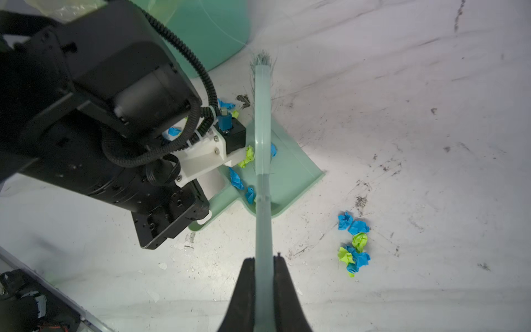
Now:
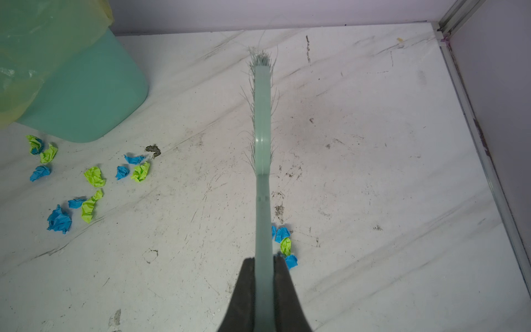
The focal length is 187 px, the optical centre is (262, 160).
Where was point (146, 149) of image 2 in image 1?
[237, 98]
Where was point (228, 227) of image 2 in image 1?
[301, 200]
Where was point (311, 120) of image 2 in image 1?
[433, 111]
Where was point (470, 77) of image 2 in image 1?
out of view
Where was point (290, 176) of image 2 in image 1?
[385, 170]
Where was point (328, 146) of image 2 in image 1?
[446, 149]
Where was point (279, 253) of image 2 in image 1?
[348, 245]
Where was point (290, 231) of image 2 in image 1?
[368, 228]
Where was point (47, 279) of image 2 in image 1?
hidden
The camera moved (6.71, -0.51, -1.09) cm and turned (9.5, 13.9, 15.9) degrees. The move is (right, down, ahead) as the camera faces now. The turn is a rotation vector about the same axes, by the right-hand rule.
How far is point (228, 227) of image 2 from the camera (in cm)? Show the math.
Same point in image 1: (301, 200)
Lens distortion: small
Corrected for the turn = (301, 200) rotated by (-9.5, -13.9, -15.9) degrees = (270, 226)
Disparity in x = 270 - 228 = 42 px
Pixels from centre = 270 - 262 = 8 px
Depth = (focal length * move right - pixels from centre * move ahead) / disparity = (187 * 6.71 - 8 * (-1.09)) / 42 = (1254.77 - (-8.72)) / 42 = 1263.49 / 42 = 30.1 cm
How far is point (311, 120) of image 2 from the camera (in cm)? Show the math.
Same point in image 1: (433, 111)
Lens distortion: small
Corrected for the turn = (433, 111) rotated by (-9.5, -13.9, -15.9) degrees = (348, 117)
Disparity in x = 348 - 311 = 37 px
Pixels from centre = 348 - 262 = 86 px
Depth = (focal length * move right - pixels from centre * move ahead) / disparity = (187 * 6.71 - 86 * (-1.09)) / 37 = (1254.77 - (-93.74)) / 37 = 1348.51 / 37 = 36.4 cm
